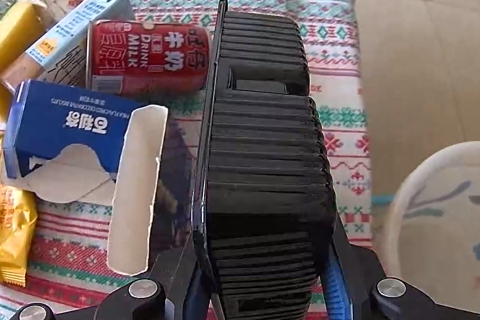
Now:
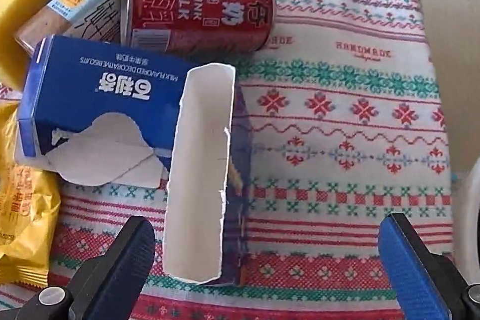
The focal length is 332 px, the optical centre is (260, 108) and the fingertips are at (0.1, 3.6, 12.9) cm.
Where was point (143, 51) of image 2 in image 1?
[101, 94]
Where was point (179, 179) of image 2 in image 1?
[121, 199]
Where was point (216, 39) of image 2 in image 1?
[161, 82]
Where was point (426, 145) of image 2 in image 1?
[348, 170]
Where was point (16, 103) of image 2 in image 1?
[1, 133]
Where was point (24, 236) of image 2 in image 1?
[7, 244]
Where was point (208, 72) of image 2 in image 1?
[146, 113]
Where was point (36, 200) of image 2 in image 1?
[17, 214]
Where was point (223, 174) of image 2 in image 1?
[152, 194]
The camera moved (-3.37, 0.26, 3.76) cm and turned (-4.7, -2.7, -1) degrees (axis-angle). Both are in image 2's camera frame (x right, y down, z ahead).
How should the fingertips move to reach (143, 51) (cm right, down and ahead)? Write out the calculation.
Match in image 1: (101, 94)
Lens distortion: too large to triangulate
Depth ~ 17.0 cm
Right of the camera ~ -6.4 cm
Down from the camera ~ -3.1 cm
Offset = (right, down, depth) - fingertips = (-6.4, -3.1, 17.0) - (0.1, 3.6, 12.9) = (-6.5, -6.7, 4.1) cm
Between the fingers? no
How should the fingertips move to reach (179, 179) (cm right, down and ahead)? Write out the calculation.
Match in image 1: (121, 199)
Lens distortion: too large to triangulate
Depth ~ 12.6 cm
Right of the camera ~ -3.2 cm
Down from the camera ~ 2.8 cm
Offset = (right, down, depth) - fingertips = (-3.2, 2.8, 12.6) - (0.1, 3.6, 12.9) = (-3.3, -0.8, -0.3) cm
Between the fingers? maybe
